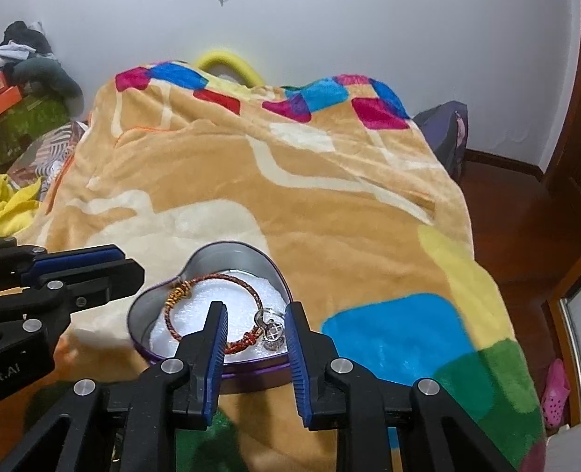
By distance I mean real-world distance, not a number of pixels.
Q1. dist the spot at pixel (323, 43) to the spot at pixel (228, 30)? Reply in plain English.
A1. 0.439 m or so.

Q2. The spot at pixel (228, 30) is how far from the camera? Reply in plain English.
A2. The camera is 1.072 m from the spot at pixel (228, 30).

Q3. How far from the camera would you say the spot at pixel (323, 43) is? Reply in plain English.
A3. Somewhere near 1.113 m.

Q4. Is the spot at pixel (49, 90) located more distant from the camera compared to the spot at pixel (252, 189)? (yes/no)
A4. Yes.

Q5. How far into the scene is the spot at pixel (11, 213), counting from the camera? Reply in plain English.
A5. Around 0.366 m.

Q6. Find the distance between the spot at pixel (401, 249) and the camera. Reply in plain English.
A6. 0.222 m.

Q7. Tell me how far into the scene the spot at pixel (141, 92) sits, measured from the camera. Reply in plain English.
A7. 0.488 m, roughly.

